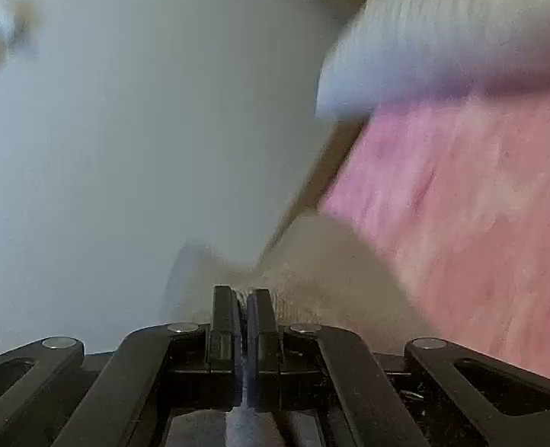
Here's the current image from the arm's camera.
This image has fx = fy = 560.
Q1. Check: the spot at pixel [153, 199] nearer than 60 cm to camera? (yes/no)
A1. No.

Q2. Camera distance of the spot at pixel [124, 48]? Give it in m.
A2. Around 1.173 m.

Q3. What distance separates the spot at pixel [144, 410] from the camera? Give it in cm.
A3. I'd estimate 6.8 cm.

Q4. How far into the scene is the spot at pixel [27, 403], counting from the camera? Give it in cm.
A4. Looks like 6.6 cm.

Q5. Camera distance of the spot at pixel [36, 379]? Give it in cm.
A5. 7.2 cm or so.

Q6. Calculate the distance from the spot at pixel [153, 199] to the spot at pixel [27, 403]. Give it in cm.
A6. Roughly 124.4 cm.

